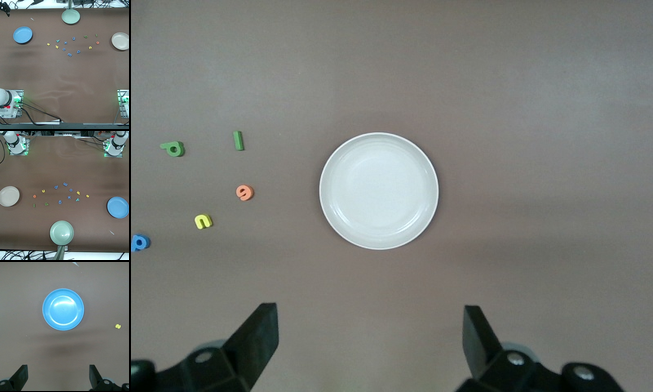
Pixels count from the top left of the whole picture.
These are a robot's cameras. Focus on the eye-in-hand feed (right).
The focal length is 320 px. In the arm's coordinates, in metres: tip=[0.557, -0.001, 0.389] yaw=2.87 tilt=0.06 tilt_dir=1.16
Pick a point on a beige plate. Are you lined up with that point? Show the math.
Beige plate: at (334, 212)
Where the gripper would land: (387, 192)
Error right in the image ~ -0.092 m
Error up in the image ~ -0.033 m
Image right, in the arm's axes = (cos(yaw), sin(yaw)) = (cos(2.87), sin(2.87)) = (-0.963, 0.268)
Image up, in the arm's axes = (-sin(yaw), cos(yaw)) = (-0.268, -0.963)
Move = error right * image right + error up * image up = -0.092 * (-0.963, 0.268) + (-0.033) * (-0.268, -0.963) = (0.097, 0.007) m
Goal = tip + move = (0.557, -0.001) + (0.097, 0.007) = (0.654, 0.006) m
Length of the move = sqrt(0.097**2 + 0.007**2) = 0.097 m
Lined up (within 0.02 m)? 0.097 >= 0.02, so no
